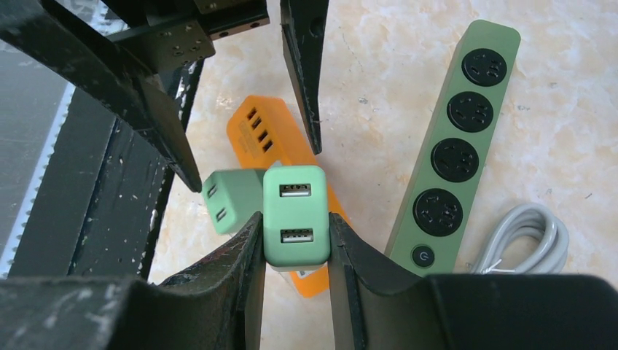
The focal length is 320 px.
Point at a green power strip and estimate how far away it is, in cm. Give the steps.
Location: (423, 243)
Endpoints: (424, 139), (485, 157)
Apparent size = √((485 − 424)² + (157 − 139)²) = 64 px
True size ≈ 4.8 cm
Depth = focal length × true size / apparent size = 320 × 4.8 / 64 = 24.0 cm
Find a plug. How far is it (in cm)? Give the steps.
Location: (296, 238)
Endpoints: (294, 166), (298, 270)
Apparent size = √((298 − 294)² + (270 − 166)²) = 104 px
True size ≈ 4.0 cm
Depth = focal length × true size / apparent size = 320 × 4.0 / 104 = 12.3 cm
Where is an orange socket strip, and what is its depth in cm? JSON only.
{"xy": [264, 134], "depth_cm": 23.8}
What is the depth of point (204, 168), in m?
0.29
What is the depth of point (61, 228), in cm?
27.8
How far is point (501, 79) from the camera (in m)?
0.26
